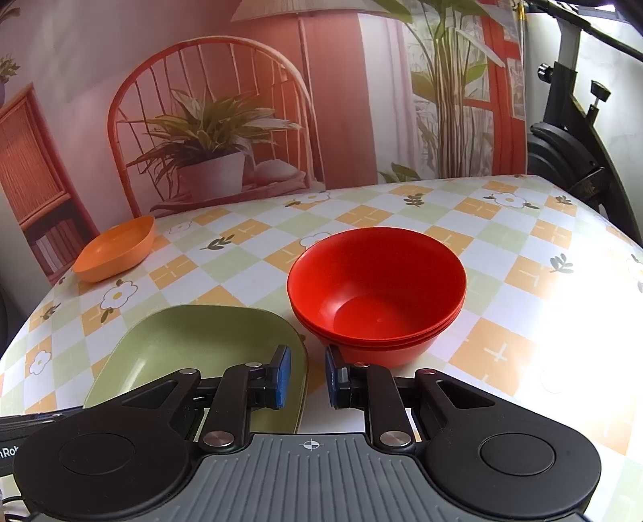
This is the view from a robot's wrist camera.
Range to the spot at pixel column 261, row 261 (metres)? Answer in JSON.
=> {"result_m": 0.329}
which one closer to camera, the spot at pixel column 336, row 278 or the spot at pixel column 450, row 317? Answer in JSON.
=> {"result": "spot at pixel column 450, row 317"}
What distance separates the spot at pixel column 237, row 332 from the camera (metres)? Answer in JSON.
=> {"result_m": 0.188}
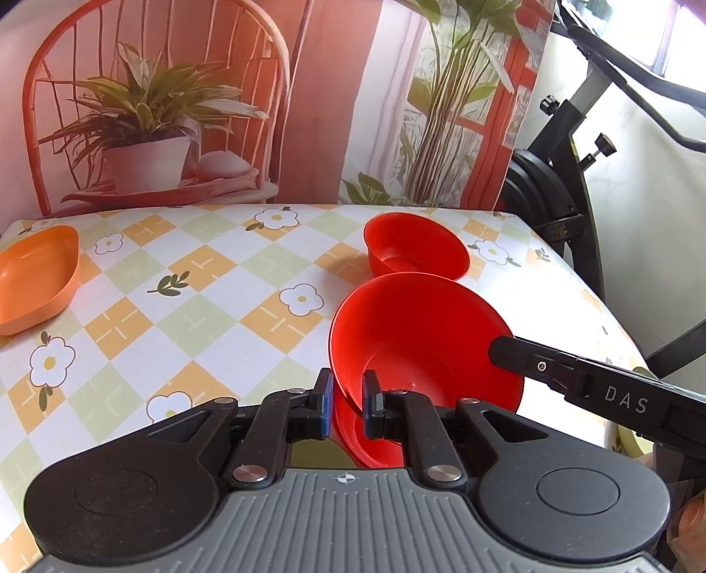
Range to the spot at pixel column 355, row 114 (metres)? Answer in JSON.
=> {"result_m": 0.478}
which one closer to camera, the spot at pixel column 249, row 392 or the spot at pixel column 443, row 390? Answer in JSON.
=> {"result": "spot at pixel column 443, row 390"}
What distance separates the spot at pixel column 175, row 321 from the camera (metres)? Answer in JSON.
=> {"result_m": 0.271}
